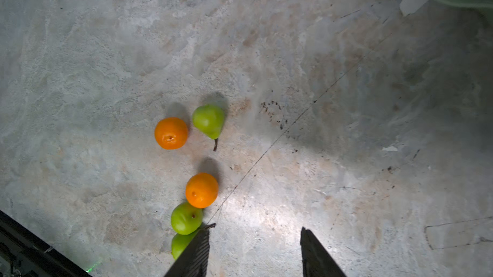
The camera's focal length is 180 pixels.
jaws left of the small round plastic orange at (x=171, y=132)?
Nope
Would moving the gripper ahead by 6 cm carry its fingertips past the small round plastic orange at (x=171, y=132)?
Nope
